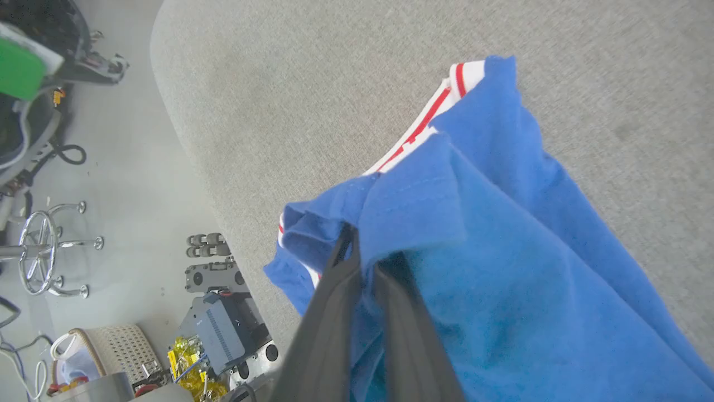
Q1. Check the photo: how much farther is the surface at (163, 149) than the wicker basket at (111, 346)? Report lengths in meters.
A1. It's 0.298 metres farther away.

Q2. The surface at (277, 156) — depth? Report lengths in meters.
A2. About 0.226 metres.

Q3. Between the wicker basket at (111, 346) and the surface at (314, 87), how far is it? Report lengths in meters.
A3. Estimated: 1.233 metres.

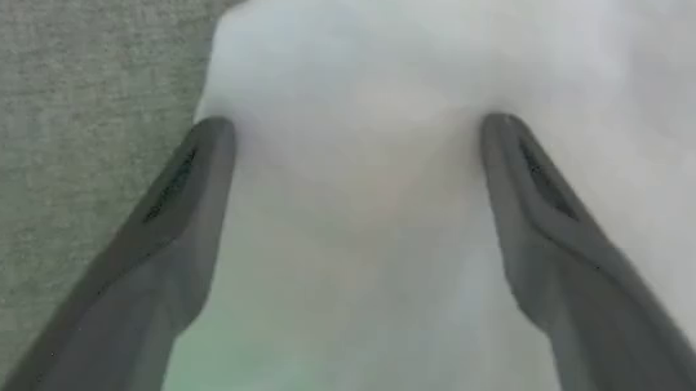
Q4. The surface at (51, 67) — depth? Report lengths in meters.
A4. About 0.084 metres.

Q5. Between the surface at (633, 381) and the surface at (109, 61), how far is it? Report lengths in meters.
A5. Estimated: 0.074 metres.

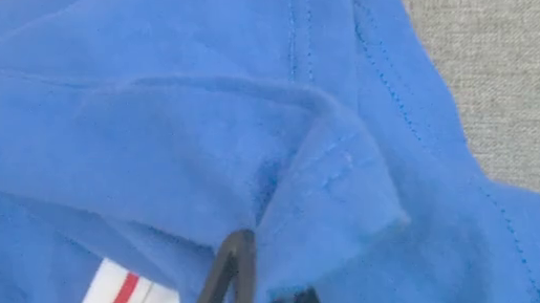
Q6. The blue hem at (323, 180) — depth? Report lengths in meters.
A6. About 0.094 metres.

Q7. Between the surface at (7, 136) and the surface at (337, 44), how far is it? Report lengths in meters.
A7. Estimated: 0.096 metres.

